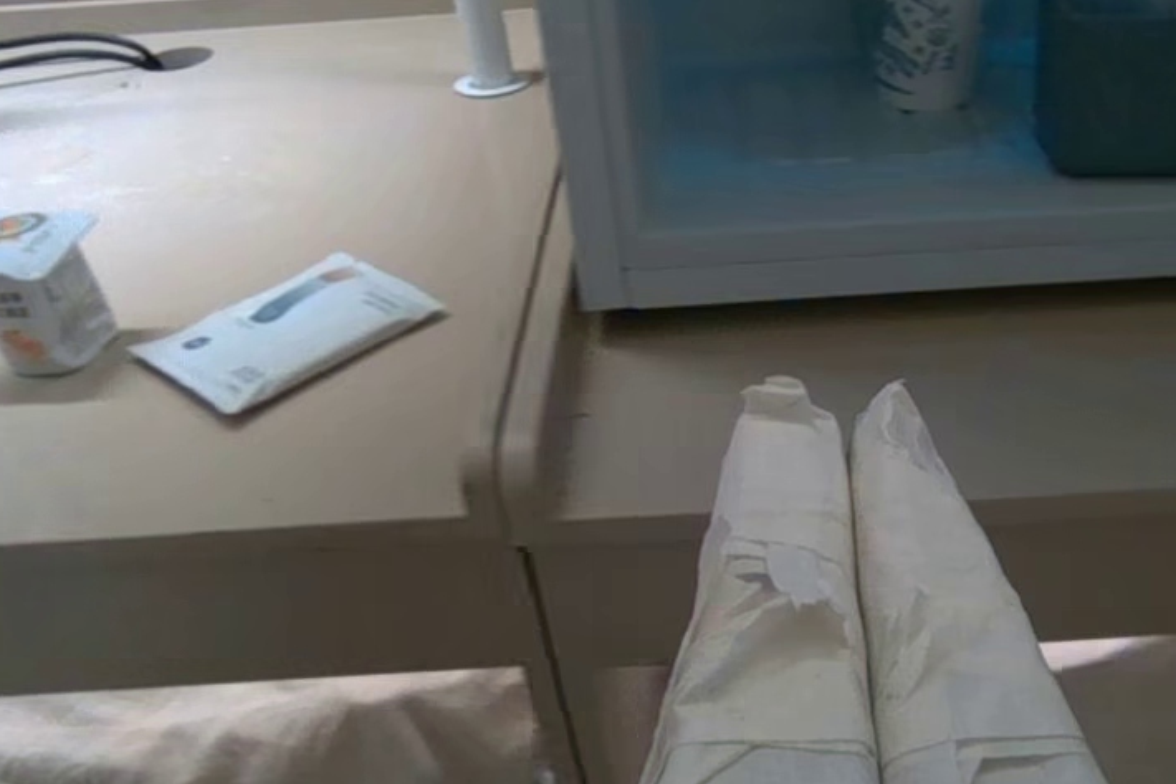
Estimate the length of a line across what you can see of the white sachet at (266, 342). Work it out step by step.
Physical size ≈ 11.8 cm
Opposite edges: (180, 383), (401, 281)
Size in pixels = √((401 - 180)² + (383 - 281)²) = 243 px
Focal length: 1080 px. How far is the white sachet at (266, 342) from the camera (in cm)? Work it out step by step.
Depth = focal length · physical size / size in pixels = 1080 · 11.8 / 243 = 52.4 cm
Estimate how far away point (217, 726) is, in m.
0.74
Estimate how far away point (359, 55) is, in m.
0.86
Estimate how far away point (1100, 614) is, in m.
0.48
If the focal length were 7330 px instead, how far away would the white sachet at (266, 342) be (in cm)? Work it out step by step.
Depth = focal length · physical size / size in pixels = 7330 · 11.8 / 243 = 355.9 cm
